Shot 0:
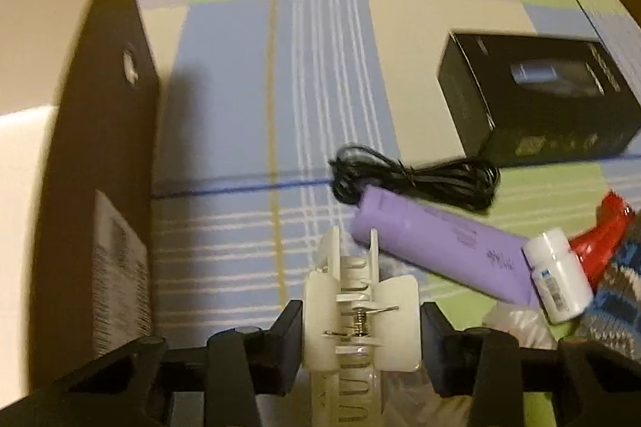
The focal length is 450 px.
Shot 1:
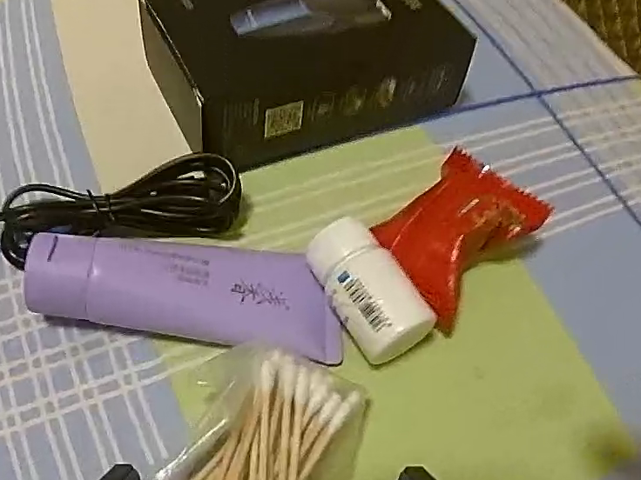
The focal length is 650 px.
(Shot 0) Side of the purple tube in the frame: right.
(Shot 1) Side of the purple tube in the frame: left.
